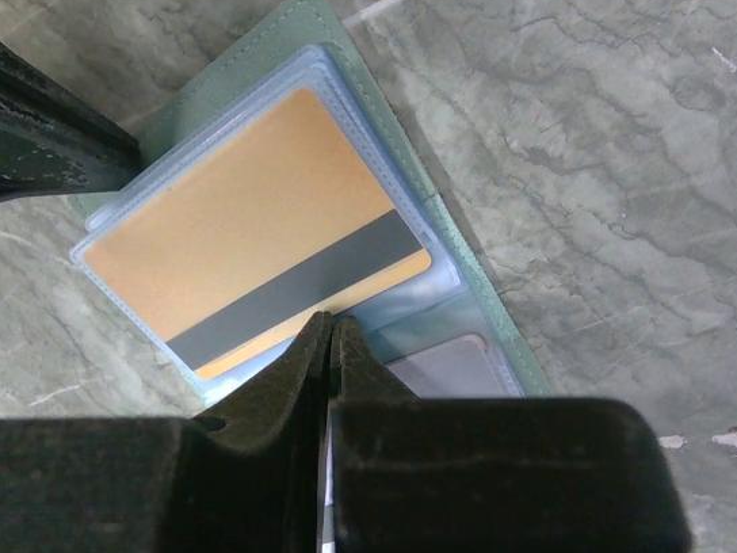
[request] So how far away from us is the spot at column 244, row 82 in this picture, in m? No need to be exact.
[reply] 0.14 meters
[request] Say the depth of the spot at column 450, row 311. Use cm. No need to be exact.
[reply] 14 centimeters
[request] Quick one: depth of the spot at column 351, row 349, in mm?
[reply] 113 millimeters
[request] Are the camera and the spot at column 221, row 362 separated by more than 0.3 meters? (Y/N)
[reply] N
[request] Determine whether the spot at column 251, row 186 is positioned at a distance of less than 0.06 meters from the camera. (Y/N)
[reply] N
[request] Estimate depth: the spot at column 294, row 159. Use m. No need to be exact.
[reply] 0.13 meters
